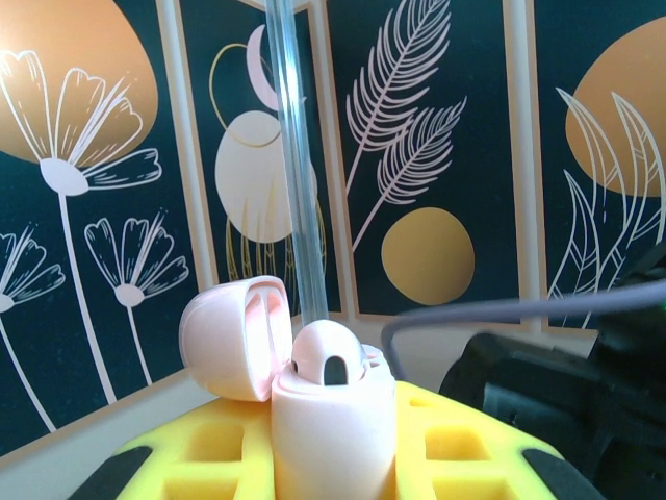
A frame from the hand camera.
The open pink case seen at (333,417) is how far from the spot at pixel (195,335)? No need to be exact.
1 inch
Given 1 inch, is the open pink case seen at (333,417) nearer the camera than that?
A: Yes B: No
B
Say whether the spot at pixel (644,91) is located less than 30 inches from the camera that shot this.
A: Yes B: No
A
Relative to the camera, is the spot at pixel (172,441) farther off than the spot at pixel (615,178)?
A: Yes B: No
B
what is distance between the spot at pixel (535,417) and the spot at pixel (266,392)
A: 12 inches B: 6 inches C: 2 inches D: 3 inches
B
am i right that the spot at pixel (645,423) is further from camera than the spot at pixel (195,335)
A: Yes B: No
A
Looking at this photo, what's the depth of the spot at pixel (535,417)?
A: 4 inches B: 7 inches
B
